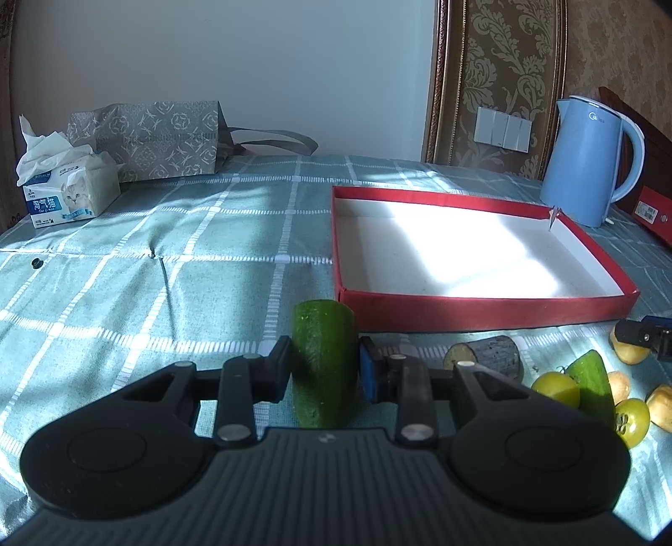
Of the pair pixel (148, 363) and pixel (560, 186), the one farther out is pixel (560, 186).
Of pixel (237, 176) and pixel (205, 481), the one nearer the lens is pixel (205, 481).
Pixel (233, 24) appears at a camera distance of 53.3 centimeters.
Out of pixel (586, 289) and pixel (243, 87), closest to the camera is pixel (586, 289).
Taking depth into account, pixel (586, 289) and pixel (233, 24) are 81.1 centimeters apart.
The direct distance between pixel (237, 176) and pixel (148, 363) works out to 33.8 centimeters.
